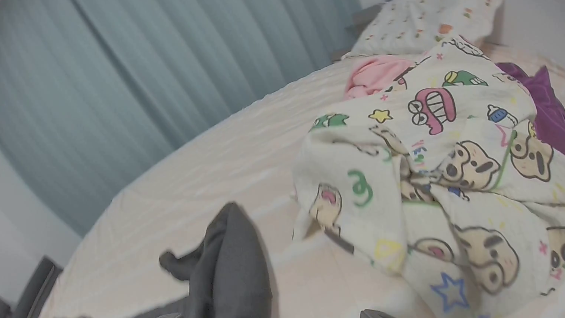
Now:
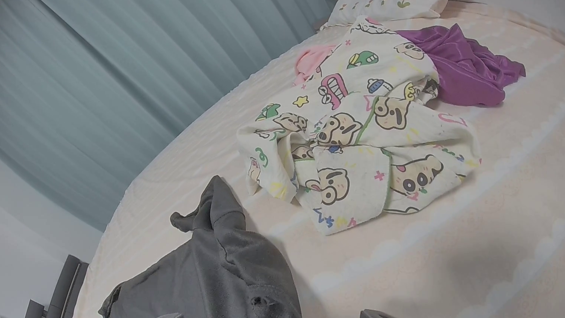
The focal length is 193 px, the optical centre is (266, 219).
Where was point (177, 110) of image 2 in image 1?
[180, 121]
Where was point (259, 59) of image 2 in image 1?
[273, 83]
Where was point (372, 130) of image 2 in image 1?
[510, 175]
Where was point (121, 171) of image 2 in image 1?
[112, 177]
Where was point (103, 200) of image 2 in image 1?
[88, 205]
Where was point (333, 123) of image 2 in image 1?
[462, 154]
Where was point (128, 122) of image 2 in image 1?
[128, 127]
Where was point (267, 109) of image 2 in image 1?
[327, 118]
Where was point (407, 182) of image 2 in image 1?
[553, 256]
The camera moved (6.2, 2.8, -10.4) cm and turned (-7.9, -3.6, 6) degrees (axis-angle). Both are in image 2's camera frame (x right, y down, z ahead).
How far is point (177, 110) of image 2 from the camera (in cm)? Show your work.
In image 1: (180, 121)
Lens distortion: too large to triangulate
Depth ≈ 122.0 cm
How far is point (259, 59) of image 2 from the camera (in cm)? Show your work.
In image 1: (273, 83)
Lens distortion: too large to triangulate
Depth ≈ 105.5 cm
